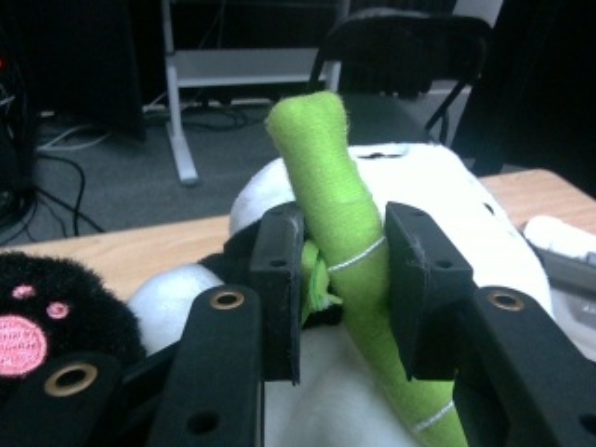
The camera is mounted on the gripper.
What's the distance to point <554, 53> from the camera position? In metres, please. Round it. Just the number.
1.28

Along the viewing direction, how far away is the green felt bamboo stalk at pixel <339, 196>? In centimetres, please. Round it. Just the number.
9

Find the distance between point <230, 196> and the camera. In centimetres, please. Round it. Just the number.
156

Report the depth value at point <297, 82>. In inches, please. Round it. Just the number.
84

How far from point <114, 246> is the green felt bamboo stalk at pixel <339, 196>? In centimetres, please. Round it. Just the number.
40

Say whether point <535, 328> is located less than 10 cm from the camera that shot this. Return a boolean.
true

